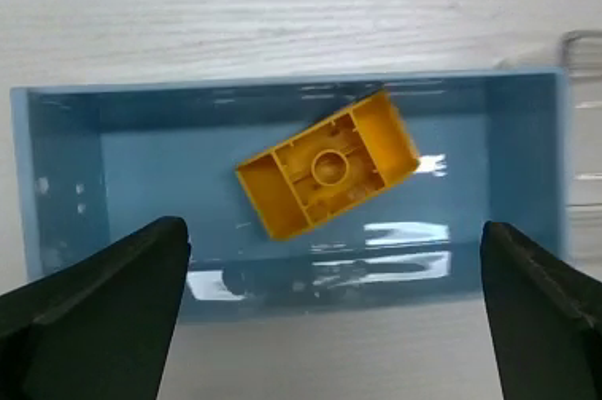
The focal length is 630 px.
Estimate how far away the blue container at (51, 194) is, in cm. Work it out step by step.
True span ≈ 16.8 cm
Edge pixels: (20, 208), (563, 186)
Apparent span = √((563 − 20)² + (208 − 186)²) = 543 px
Distance from the camera = focal length × true span ÷ apparent span = 630 × 16.8 ÷ 543 = 19.5 cm
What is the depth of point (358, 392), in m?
0.27
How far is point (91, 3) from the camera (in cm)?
24.7
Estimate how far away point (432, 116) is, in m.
0.27
